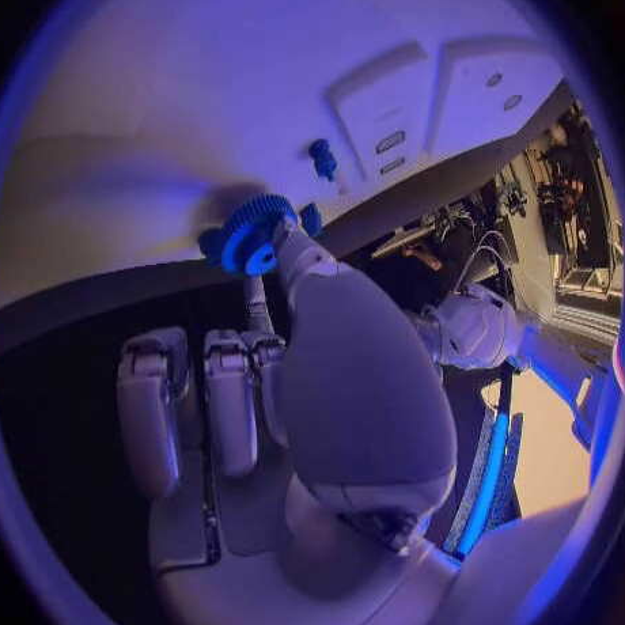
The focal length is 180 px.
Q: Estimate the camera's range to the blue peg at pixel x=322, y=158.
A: That's 10.0 centimeters.
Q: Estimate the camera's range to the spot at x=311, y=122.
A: That's 7.9 centimeters.
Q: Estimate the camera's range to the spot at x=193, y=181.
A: That's 7.8 centimeters.
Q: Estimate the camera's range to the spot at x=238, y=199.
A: That's 11.6 centimeters.
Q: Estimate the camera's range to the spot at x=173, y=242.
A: That's 11.6 centimeters.
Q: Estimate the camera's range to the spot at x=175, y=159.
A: That's 5.9 centimeters.
